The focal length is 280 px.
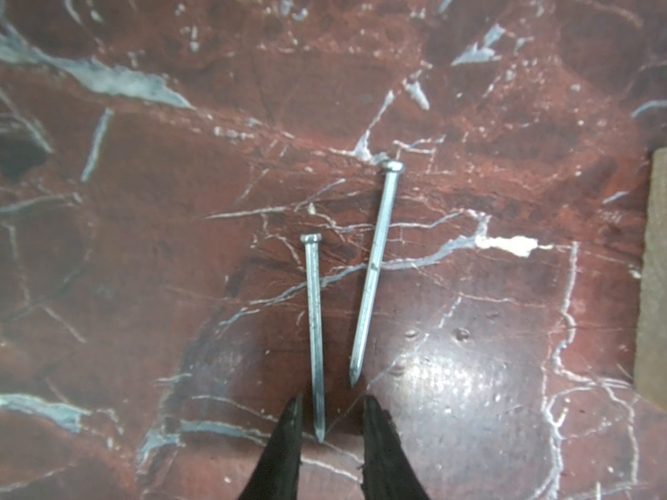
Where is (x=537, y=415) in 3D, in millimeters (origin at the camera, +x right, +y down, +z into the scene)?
(74, 56, 102)

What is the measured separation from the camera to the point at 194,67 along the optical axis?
81 mm

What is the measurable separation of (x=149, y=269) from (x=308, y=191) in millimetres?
56

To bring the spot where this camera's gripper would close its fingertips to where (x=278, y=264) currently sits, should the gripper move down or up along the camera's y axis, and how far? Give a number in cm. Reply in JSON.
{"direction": "up", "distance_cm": 4.5}

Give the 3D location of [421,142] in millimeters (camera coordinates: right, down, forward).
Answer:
(27, -31, 87)

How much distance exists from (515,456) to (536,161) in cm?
9.9

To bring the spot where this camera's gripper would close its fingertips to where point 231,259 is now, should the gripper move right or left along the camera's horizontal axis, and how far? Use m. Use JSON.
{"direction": "left", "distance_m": 0.032}

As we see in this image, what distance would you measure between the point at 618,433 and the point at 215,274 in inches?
6.08

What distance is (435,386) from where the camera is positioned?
9.9 cm

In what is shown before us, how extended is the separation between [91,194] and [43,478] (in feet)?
0.316

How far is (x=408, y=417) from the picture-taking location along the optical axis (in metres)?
0.101

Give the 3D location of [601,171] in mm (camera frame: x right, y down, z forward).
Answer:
(86, -23, 90)

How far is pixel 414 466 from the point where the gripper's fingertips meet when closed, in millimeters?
39

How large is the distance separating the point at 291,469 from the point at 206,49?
109mm

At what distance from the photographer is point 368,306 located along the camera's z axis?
0.092m

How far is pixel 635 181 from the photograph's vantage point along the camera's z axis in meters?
0.091

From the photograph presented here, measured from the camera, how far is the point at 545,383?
0.330 feet

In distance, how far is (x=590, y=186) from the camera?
9.1 cm

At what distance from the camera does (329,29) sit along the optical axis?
81 mm

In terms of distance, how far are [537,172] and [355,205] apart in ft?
0.191

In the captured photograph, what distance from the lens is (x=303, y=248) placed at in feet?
0.296

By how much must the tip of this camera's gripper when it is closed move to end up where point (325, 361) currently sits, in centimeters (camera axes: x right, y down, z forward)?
(-0.2, -1.4, 0.1)
